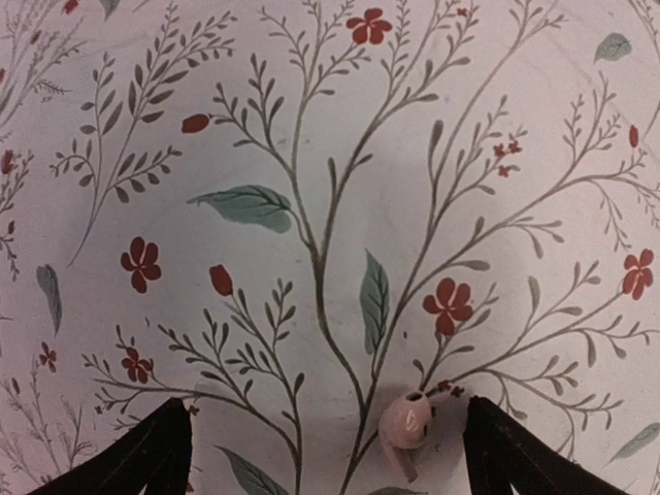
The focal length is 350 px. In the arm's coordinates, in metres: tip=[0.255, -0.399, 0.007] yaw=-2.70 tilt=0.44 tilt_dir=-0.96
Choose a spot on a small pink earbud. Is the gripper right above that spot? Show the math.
Small pink earbud: at (404, 423)
Spot straight below the gripper: (329, 413)
Offset right in the image ~ 0.021 m
Offset up in the image ~ 0.001 m
Image right, in the arm's axes = (cos(yaw), sin(yaw)) = (cos(-2.70), sin(-2.70)) = (-0.904, -0.427)
Image up, in the arm's axes = (-sin(yaw), cos(yaw)) = (0.427, -0.904)
Move = offset right * image right + offset up * image up = 0.021 * (-0.904, -0.427) + 0.001 * (0.427, -0.904) = (-0.019, -0.010) m
Target = tip + move = (0.255, -0.399) + (-0.019, -0.010) = (0.236, -0.409) m
Length of the move = sqrt((-0.019)**2 + (-0.010)**2) = 0.021 m
Lined up (within 0.02 m)? 0.021 >= 0.02, so no
